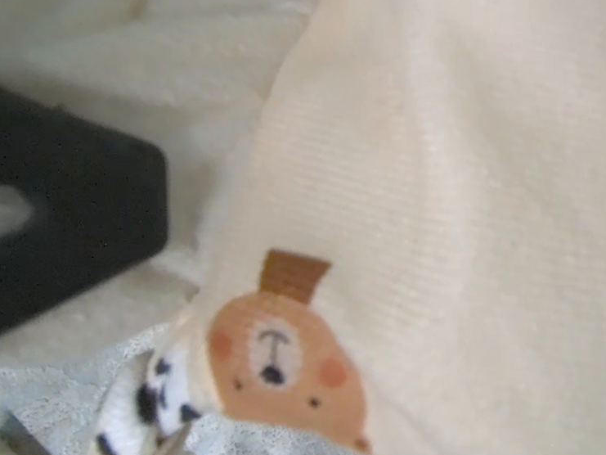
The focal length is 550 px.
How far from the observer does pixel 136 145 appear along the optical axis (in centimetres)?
8.7

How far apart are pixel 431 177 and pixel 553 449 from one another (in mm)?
37

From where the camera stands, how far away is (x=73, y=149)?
0.081 metres

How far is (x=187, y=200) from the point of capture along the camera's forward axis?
0.321ft

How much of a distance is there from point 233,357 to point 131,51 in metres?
0.044

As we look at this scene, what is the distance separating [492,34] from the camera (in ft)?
0.237

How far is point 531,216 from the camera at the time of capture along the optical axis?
6.9cm

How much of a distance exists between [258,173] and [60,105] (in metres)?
0.027

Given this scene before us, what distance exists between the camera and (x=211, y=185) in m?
0.099

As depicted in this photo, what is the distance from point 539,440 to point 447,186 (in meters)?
0.033

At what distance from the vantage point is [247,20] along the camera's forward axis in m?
0.100

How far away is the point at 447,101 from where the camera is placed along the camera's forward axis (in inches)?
2.91

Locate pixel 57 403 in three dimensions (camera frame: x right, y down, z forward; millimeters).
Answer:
(-83, 58, 245)

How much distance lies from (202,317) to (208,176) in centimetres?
2.1

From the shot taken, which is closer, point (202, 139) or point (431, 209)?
point (431, 209)

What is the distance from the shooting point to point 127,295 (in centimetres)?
9.7

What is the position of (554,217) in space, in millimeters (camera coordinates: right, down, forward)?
(33, -1, 68)

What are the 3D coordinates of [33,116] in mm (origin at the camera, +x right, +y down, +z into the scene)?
(-31, -13, 78)

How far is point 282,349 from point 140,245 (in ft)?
0.079
